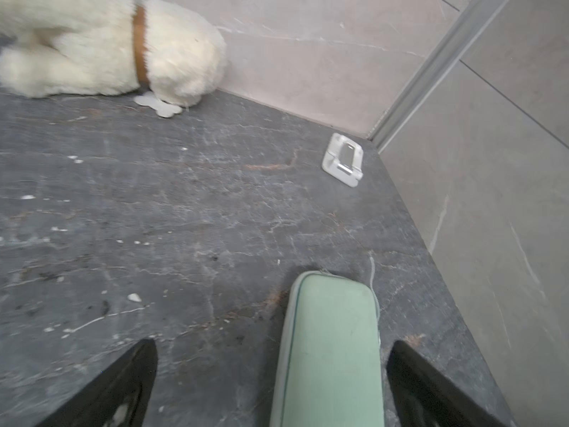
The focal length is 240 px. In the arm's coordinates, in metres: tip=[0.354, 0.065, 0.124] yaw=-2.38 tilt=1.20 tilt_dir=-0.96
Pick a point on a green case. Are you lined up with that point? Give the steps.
Green case: pixel (331, 351)
Where the gripper would land if lowered straight down: (225, 389)
Offset right in the picture ≈ 0.074 m
Offset up in the picture ≈ 0.024 m
Picture right, in the arm's axes = (cos(yaw), sin(yaw)) = (cos(-2.38), sin(-2.38)) = (-0.724, -0.690)
Picture up, in the arm's axes = (-sin(yaw), cos(yaw)) = (0.690, -0.724)
Move = offset right × picture right + offset up × picture up = 0.074 × (-0.724, -0.690) + 0.024 × (0.690, -0.724) = (-0.037, -0.068) m
Target = tip + move = (0.354, 0.065) + (-0.037, -0.068) = (0.317, -0.003) m
Length of the move = √((-0.037)² + (-0.068)²) = 0.077 m
Lined up (within 0.02 m)? 0.077 ≥ 0.02, so no
